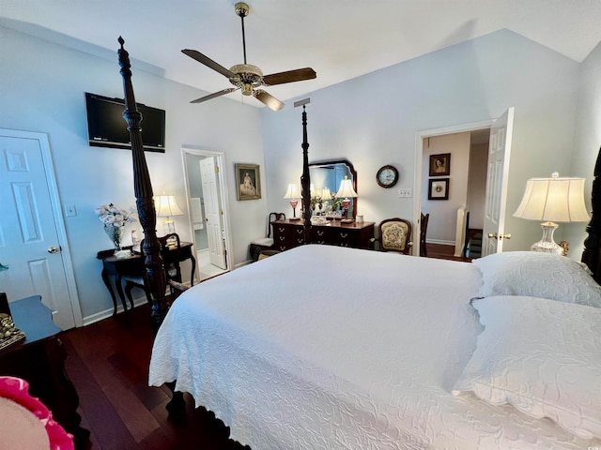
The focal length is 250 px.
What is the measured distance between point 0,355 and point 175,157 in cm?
266

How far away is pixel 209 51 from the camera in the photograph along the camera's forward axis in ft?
8.44

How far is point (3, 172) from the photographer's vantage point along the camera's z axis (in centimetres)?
212

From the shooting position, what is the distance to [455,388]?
2.32ft

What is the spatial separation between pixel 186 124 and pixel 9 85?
1595 millimetres

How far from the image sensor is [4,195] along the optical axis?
7.00 feet

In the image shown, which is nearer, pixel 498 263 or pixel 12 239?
pixel 498 263

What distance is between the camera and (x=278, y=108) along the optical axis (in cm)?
242

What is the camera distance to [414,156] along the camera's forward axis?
3189mm

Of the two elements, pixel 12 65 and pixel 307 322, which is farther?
pixel 12 65

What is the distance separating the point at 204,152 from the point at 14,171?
6.36 feet

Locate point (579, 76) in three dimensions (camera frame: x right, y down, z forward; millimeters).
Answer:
(2506, -1335, 2199)

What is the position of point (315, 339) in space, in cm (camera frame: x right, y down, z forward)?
(6, 46, 98)

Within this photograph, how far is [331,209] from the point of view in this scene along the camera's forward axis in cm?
397

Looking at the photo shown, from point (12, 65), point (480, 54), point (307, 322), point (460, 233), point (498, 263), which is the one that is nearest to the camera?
point (307, 322)

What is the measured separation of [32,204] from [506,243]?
4784 mm

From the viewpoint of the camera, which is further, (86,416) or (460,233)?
(460,233)

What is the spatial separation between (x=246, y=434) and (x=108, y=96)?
3.37m

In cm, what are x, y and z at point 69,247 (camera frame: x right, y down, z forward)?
(-236, 24, 251)

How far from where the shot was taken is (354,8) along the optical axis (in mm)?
2062

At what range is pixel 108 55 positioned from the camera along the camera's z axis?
2.60 meters

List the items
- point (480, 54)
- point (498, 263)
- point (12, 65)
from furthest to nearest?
1. point (480, 54)
2. point (12, 65)
3. point (498, 263)

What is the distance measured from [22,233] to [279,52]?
307cm
